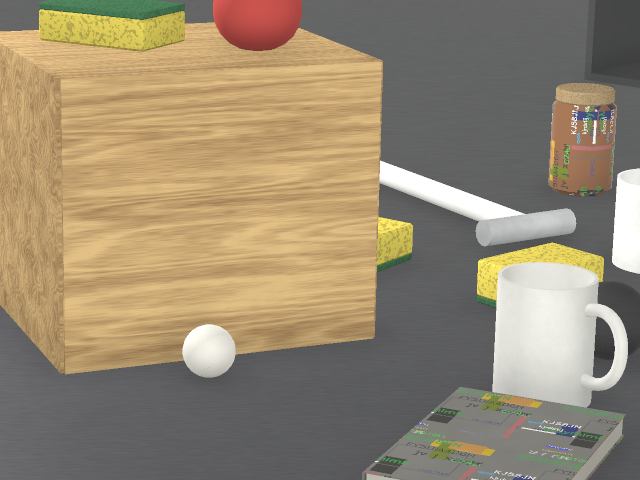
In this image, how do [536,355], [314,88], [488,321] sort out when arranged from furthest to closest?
[488,321] > [314,88] > [536,355]

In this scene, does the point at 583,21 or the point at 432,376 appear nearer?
the point at 432,376

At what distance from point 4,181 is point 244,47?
0.24 metres

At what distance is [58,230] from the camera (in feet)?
4.92

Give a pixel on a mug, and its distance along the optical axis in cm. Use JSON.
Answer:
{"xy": [552, 334], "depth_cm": 144.6}

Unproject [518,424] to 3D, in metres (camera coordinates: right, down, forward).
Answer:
(0.146, 0.136, 1.392)

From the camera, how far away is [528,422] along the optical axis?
139.7 centimetres

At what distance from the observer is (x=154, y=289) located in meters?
1.54

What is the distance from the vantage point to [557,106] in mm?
2139

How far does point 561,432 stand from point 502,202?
0.76 meters

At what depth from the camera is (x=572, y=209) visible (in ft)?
6.86

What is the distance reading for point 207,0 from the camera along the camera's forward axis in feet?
11.80

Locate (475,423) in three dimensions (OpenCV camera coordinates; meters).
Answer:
(0.114, 0.135, 1.393)

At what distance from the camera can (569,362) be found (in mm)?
1456

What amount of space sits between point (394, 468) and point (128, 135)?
0.37m

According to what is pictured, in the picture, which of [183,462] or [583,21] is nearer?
[183,462]

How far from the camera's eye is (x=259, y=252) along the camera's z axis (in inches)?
61.88

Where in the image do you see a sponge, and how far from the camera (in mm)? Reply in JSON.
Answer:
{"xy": [113, 23], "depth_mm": 1601}

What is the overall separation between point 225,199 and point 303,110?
3.84 inches
